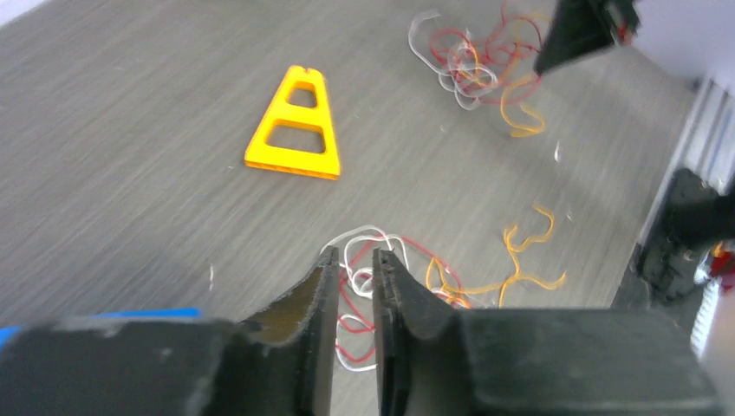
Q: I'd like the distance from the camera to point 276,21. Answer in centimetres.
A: It's about 45 centimetres away.
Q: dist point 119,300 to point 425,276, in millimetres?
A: Around 291 millimetres, point to point.
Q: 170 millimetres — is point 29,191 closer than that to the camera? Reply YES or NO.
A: NO
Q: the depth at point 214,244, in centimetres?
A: Maybe 36 centimetres.
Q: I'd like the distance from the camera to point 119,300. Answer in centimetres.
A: 33 centimetres, roughly.
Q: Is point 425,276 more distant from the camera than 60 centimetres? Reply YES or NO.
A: NO
